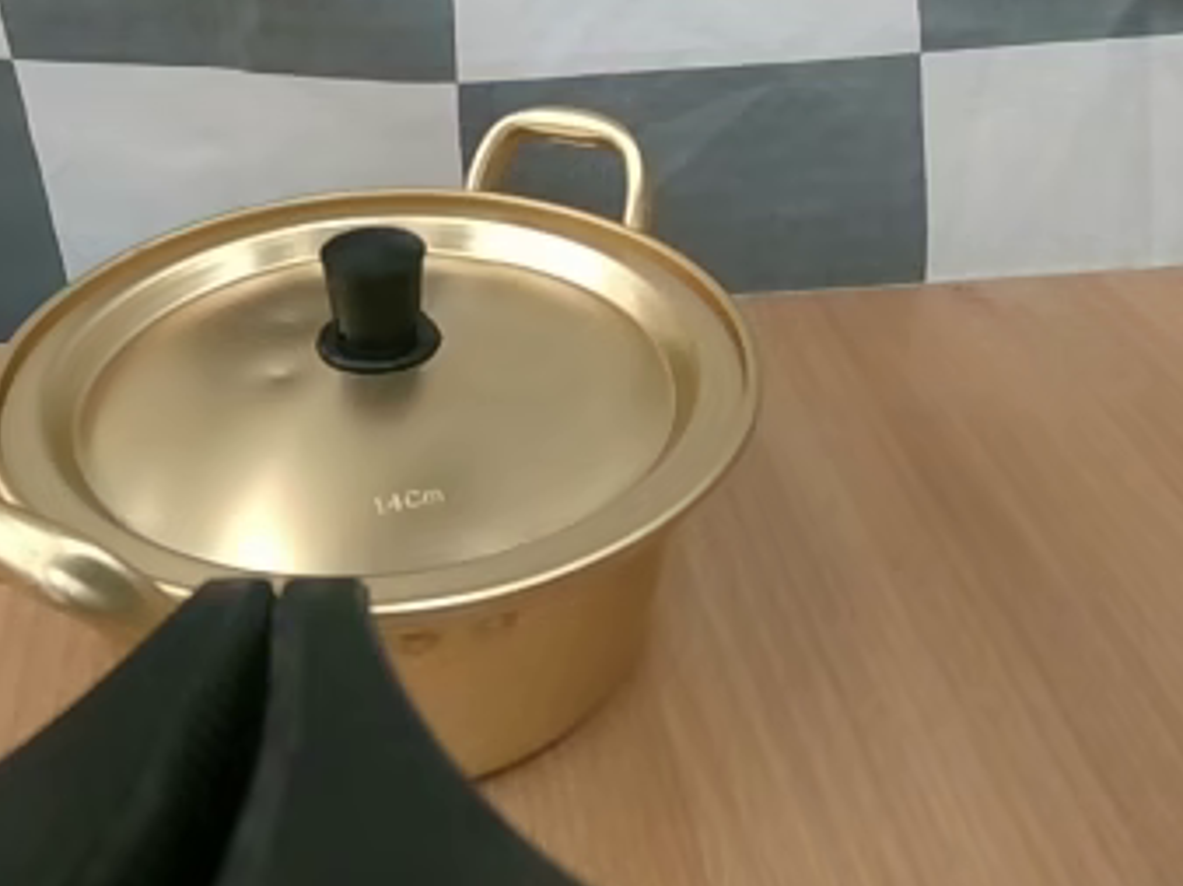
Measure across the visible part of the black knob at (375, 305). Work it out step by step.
Physical size ≈ 3.1 cm
Edge pixels: (368, 230), (382, 369)
Size in pixels = sqrt((382 - 368)^2 + (369 - 230)^2) = 140 px
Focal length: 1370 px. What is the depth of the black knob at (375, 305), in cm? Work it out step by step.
Depth = focal length * physical size / size in pixels = 1370 * 3.1 / 140 = 30.3 cm
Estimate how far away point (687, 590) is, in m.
0.337
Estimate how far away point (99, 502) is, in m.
0.281
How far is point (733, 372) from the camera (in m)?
0.297
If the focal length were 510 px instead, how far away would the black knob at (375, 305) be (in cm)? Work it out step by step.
Depth = focal length * physical size / size in pixels = 510 * 3.1 / 140 = 11.3 cm
